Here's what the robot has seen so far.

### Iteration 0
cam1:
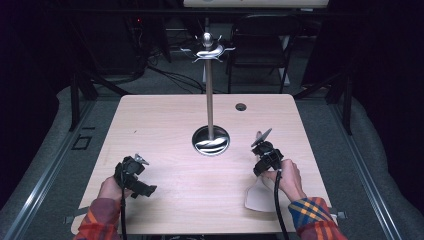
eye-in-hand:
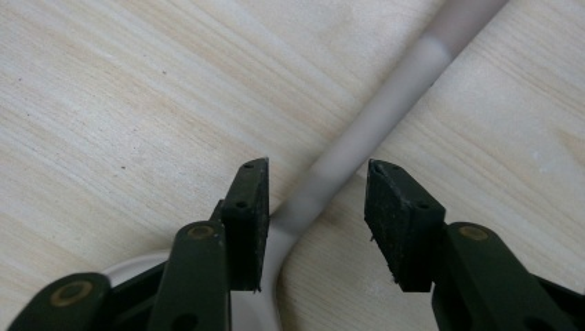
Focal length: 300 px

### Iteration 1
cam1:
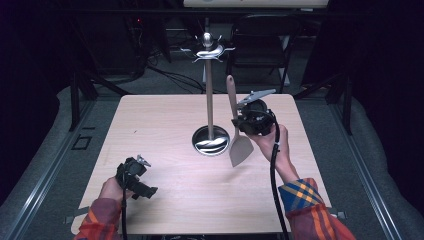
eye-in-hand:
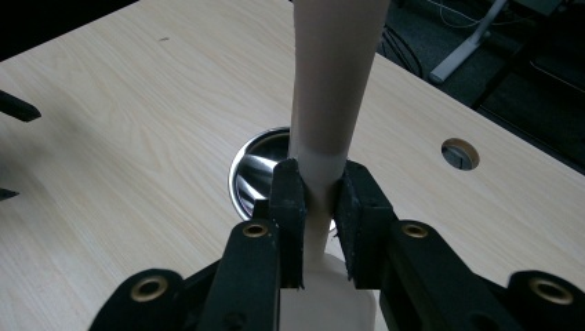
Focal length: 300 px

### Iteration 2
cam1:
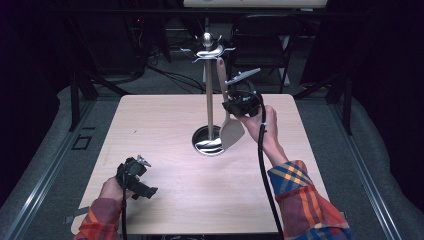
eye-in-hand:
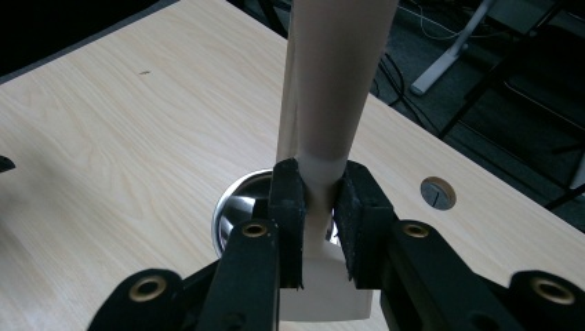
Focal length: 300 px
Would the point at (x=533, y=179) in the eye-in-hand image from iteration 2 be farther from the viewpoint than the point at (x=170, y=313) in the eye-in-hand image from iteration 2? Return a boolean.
True
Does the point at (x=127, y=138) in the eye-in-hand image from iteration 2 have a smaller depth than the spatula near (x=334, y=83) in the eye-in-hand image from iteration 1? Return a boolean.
False
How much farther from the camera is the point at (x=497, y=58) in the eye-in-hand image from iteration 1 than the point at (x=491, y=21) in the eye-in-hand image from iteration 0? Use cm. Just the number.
142.0
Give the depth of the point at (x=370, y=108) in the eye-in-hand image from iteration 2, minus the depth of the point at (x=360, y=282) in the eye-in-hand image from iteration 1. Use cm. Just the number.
39.2
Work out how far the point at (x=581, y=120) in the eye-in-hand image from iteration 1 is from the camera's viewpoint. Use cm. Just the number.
134.4
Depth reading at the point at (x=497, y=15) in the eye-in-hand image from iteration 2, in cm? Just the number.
151.3
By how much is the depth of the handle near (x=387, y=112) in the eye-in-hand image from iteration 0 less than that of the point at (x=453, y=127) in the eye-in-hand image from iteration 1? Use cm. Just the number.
31.5
